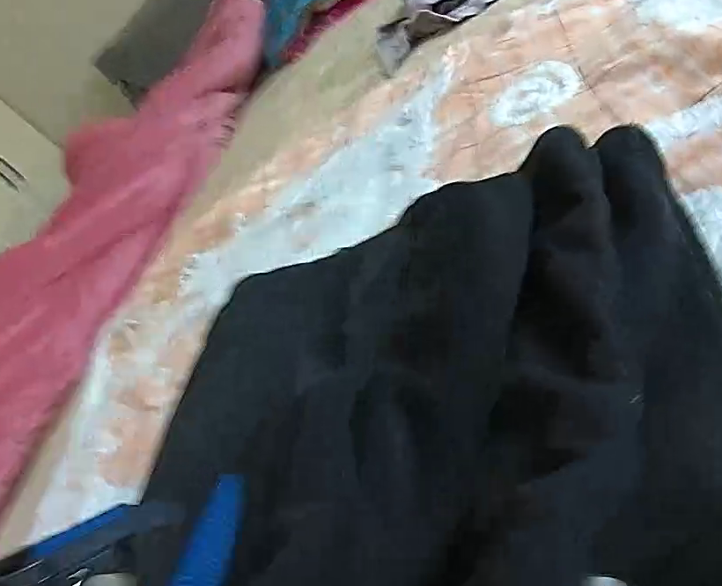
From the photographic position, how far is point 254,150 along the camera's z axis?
35.59 inches

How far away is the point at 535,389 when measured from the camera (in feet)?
0.41

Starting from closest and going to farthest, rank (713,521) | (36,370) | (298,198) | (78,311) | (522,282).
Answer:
(713,521) < (522,282) < (298,198) < (36,370) < (78,311)

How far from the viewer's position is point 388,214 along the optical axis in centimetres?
34.0

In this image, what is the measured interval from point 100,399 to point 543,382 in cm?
55.8

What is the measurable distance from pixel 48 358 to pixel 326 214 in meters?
0.62

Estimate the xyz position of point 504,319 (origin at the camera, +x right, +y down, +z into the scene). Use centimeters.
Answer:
(3.8, 0.7, 14.1)

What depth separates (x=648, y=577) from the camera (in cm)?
9.2

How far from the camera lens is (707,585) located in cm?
8.2

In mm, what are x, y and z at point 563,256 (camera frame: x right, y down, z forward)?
(56, -11, 141)

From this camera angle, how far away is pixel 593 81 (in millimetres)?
276

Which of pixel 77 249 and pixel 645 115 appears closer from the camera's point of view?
pixel 645 115

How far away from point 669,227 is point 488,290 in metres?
0.06

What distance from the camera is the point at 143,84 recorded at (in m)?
2.12

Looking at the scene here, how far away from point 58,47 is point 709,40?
111.95 inches

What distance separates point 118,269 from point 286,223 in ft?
1.94

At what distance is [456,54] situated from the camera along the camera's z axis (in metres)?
0.48

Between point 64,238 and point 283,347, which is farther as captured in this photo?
point 64,238

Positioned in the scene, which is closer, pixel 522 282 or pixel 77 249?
pixel 522 282

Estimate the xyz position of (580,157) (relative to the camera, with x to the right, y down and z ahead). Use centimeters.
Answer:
(7.1, -4.5, 16.2)

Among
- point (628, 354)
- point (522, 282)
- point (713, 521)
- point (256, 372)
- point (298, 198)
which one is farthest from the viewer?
point (298, 198)

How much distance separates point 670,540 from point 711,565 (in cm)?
1.2

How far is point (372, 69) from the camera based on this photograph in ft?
2.34
